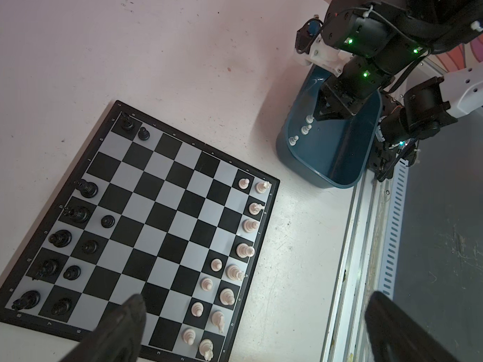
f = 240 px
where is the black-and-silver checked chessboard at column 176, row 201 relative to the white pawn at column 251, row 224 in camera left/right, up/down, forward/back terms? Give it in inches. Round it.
4 inches to the left, 1 inch up and 0 inches back

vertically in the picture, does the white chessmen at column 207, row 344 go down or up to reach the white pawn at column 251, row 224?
Up

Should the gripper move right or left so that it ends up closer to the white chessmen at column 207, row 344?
Left

